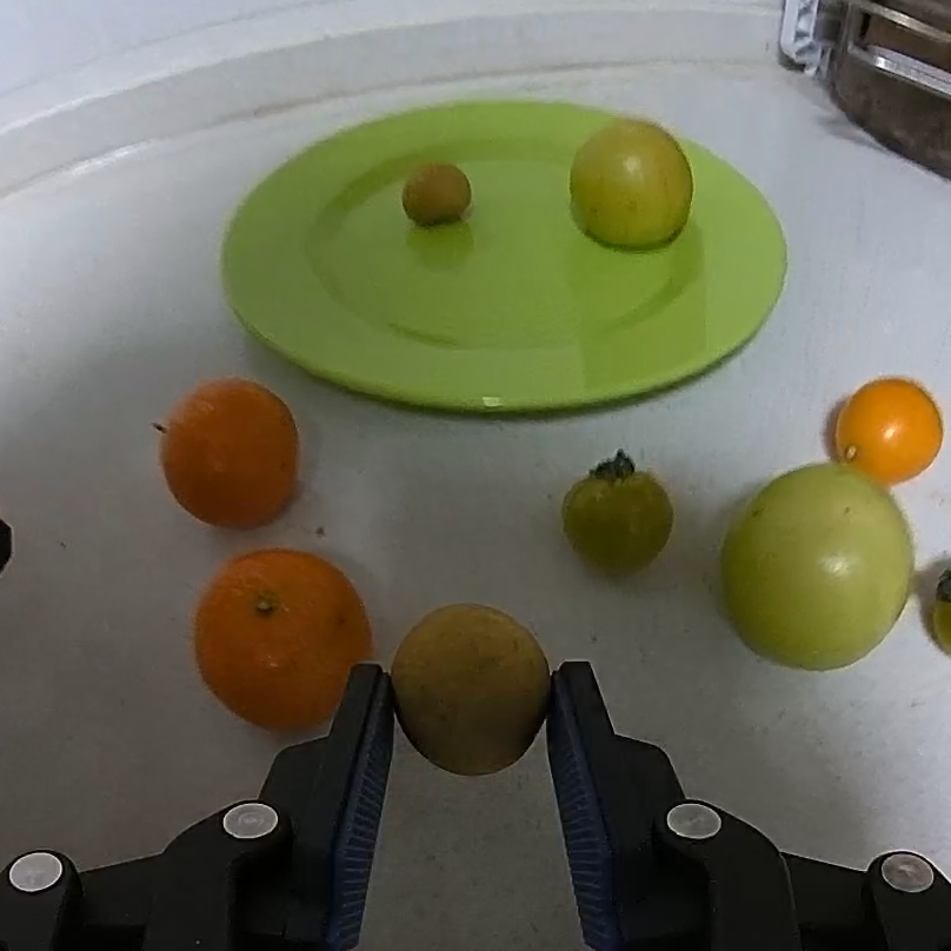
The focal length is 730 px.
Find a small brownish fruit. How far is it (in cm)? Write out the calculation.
Position in the image: (437, 192)
Edge pixels: (401, 200), (471, 189)
Size in pixels = √((471 − 401)² + (200 − 189)²) = 71 px
Physical size ≈ 2.9 cm
Distance from the camera = focal length × physical size / size in pixels = 730 × 2.9 / 71 = 29.8 cm
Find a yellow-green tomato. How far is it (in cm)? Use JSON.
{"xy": [630, 180], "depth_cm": 25.1}
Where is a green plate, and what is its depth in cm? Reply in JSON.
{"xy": [340, 301], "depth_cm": 25.7}
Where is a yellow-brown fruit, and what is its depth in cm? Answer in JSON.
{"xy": [472, 687], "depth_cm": 10.8}
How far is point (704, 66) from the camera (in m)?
0.435
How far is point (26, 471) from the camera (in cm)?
22.7
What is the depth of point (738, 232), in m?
0.265
